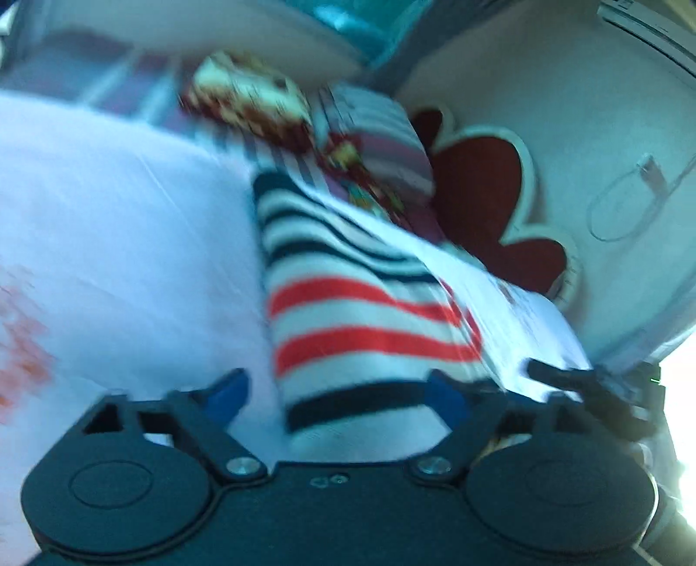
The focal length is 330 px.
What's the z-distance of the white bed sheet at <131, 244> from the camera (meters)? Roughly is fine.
0.15 meters.

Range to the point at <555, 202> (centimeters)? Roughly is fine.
108 centimeters.

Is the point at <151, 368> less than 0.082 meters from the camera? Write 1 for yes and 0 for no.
0

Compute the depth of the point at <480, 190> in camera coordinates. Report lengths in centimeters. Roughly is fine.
131 centimeters.

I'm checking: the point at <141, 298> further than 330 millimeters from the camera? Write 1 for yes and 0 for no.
0

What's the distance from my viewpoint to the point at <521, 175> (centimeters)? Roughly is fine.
116 centimeters.

